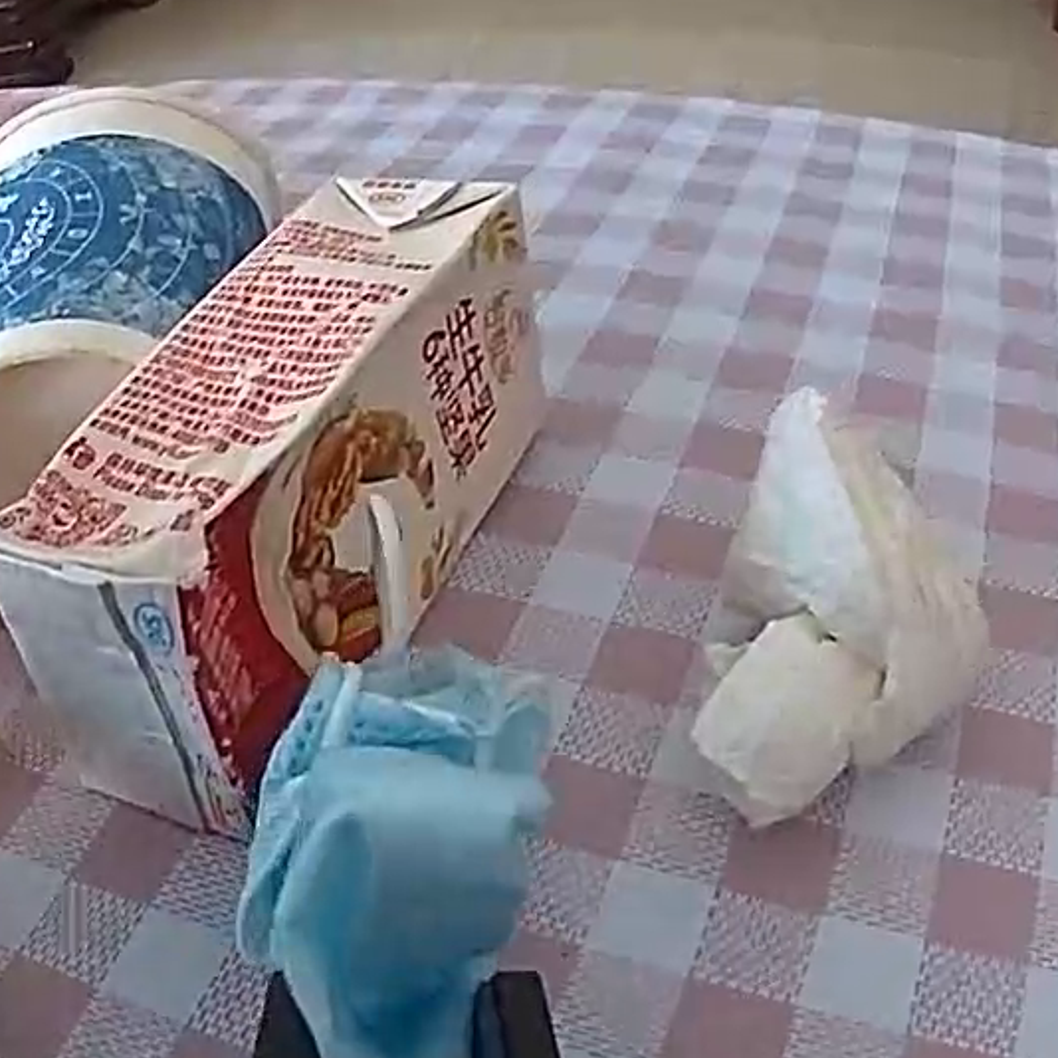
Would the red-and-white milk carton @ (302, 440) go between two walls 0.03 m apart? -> Nope.
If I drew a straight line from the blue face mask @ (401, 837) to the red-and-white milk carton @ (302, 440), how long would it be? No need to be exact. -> 7 cm.
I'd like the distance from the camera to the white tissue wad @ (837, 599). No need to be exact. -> 15 cm.
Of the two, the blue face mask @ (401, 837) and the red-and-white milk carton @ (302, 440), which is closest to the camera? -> The blue face mask.
